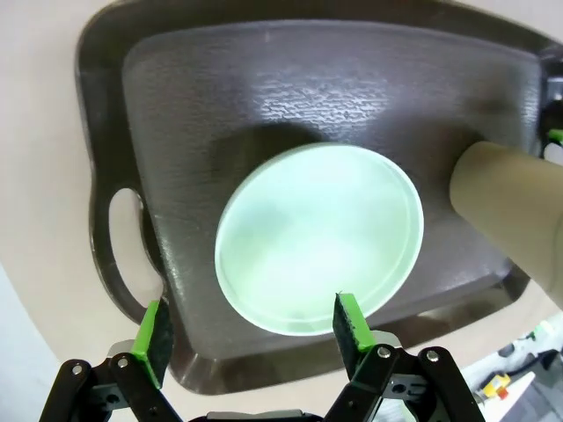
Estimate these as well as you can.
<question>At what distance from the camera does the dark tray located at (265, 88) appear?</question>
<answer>Approximately 174 mm.</answer>
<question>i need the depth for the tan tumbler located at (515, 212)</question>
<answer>It's roughly 165 mm from the lens.</answer>
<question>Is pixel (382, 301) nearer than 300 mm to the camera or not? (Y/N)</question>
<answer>Y</answer>
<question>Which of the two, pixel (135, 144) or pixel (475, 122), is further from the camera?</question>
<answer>pixel (475, 122)</answer>
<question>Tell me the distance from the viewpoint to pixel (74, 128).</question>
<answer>That's 160 mm.</answer>
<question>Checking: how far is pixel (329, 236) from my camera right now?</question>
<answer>Around 196 mm.</answer>
